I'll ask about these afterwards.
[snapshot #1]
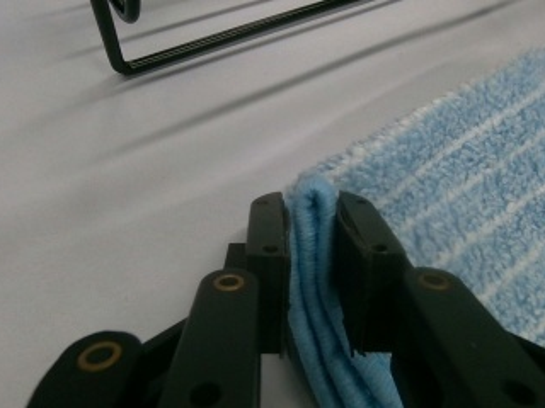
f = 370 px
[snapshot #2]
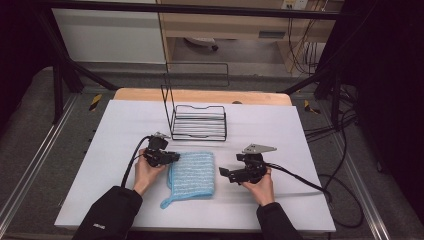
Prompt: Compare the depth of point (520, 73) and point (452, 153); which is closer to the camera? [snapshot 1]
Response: point (452, 153)

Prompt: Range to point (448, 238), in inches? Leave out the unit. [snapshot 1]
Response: 3.8

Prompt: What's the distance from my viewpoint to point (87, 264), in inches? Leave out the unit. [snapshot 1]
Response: 3.9

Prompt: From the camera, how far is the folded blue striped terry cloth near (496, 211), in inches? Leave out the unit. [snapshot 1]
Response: 4.0

